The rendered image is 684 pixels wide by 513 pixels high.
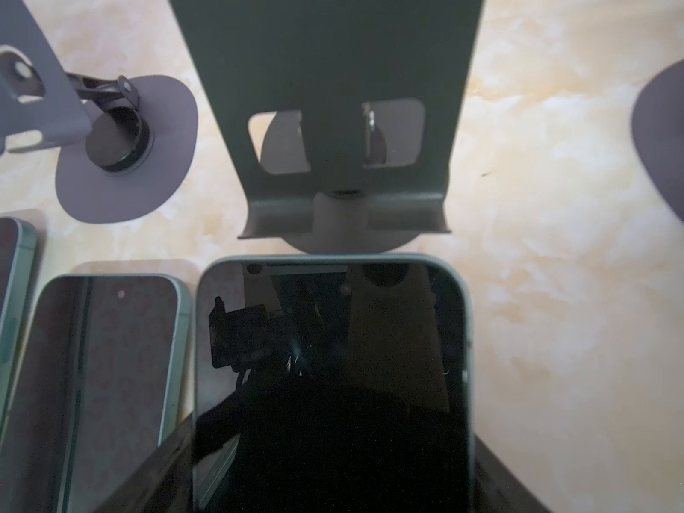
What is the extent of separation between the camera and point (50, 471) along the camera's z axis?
9.8cm

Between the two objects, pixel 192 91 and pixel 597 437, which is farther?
pixel 192 91

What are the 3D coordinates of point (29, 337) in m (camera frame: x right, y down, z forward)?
(-0.133, 0.032, 0.111)

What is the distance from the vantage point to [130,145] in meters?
0.135

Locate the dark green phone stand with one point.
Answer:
(336, 88)

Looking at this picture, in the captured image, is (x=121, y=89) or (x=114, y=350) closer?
(x=114, y=350)

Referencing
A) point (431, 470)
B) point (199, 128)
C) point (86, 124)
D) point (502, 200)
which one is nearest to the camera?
point (431, 470)

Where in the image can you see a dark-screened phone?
(332,355)

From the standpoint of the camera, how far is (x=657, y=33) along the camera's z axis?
130 millimetres

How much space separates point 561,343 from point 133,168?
0.195 meters

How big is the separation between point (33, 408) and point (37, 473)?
22 mm

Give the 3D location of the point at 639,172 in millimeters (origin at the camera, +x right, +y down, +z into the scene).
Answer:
(109, -29, 116)

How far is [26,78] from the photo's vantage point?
0.271 feet

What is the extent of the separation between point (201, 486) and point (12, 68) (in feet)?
0.423

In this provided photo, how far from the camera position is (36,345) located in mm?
110

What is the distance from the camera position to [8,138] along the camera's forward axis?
0.094m

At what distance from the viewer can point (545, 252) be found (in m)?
0.111

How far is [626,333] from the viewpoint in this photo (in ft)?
0.336

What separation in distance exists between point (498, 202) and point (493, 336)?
0.048 meters
